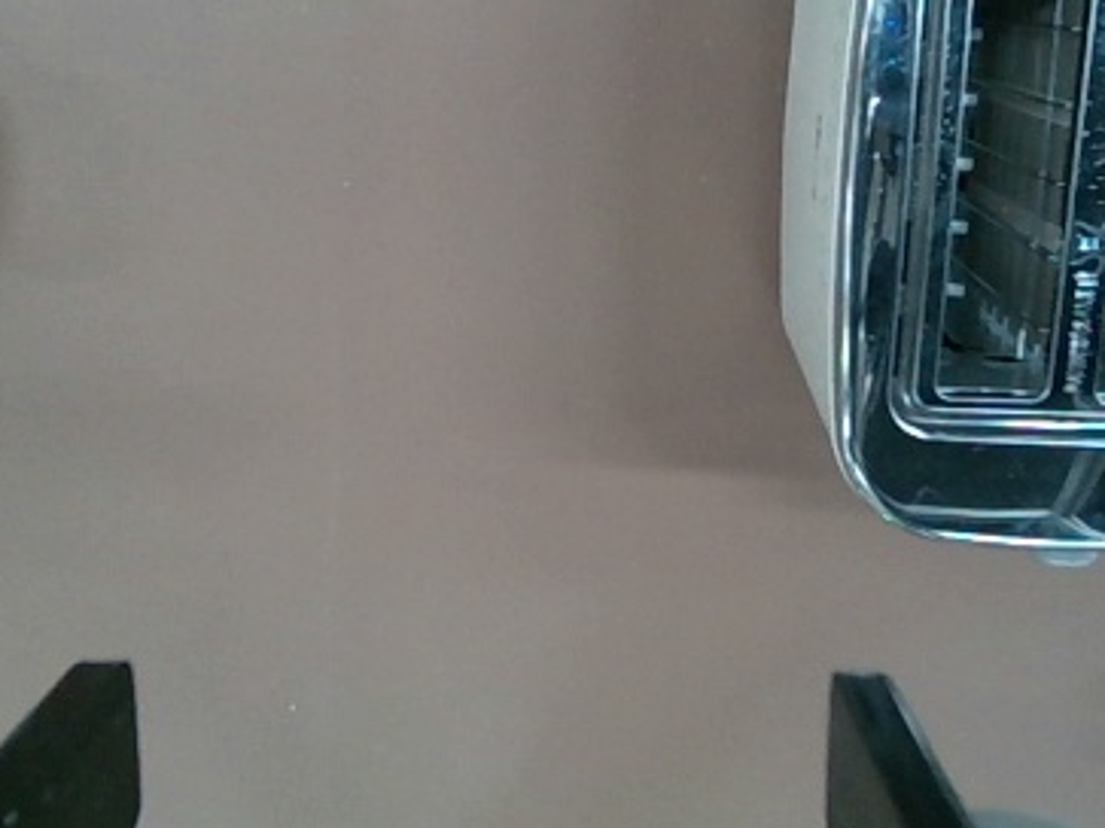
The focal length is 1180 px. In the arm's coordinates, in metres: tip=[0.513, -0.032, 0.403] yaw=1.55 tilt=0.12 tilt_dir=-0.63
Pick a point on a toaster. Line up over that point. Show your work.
Toaster: at (1097, 232)
Spot straight below the gripper: (596, 210)
Gap right in the image ≈ 0.166 m
Gap up in the image ≈ 0.022 m
Image right, in the arm's axes = (cos(yaw), sin(yaw)) = (cos(1.55), sin(1.55)) = (0.021, 1.000)
Image up, in the arm's axes = (-sin(yaw), cos(yaw)) = (-1.000, 0.021)
Move = gap right · image right + gap up · image up = 0.166 · (0.021, 1.000) + 0.022 · (-1.000, 0.021) = (-0.019, 0.166) m
Goal = tip + move = (0.513, -0.032) + (-0.019, 0.166) = (0.494, 0.134) m
Length of the move = √((-0.019)² + 0.166²) = 0.167 m
Lined up to begin with (within 0.02 m)? 0.167 ≥ 0.02, so no
